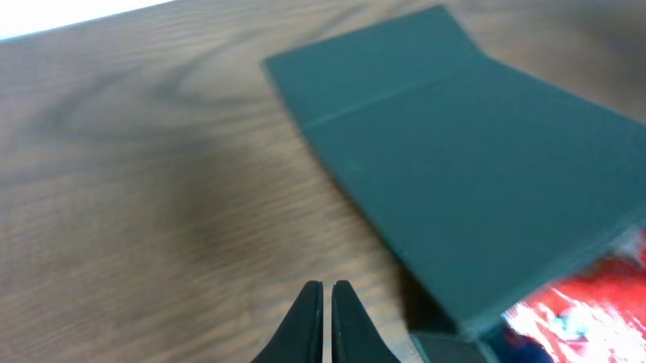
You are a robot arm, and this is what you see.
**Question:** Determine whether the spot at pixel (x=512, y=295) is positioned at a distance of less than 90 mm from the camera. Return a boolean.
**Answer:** false

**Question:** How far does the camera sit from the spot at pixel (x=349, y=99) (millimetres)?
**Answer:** ~280 mm

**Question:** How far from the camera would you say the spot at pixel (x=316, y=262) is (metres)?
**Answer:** ~0.23 m

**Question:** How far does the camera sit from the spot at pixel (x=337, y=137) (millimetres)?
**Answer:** ~251 mm

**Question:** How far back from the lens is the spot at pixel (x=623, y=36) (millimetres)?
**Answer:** ~354 mm

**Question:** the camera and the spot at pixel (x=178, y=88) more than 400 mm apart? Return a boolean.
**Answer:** false

